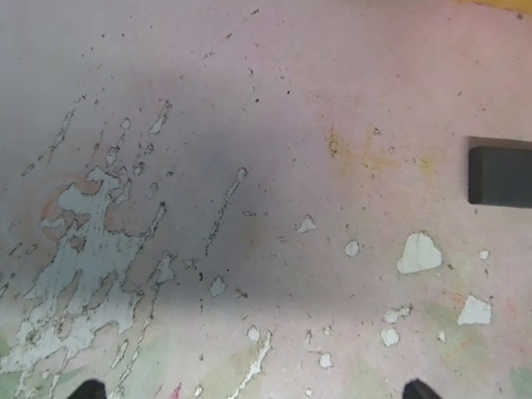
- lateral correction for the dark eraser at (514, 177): 11.6 centimeters right
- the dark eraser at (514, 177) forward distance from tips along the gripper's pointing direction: 8.3 centimeters
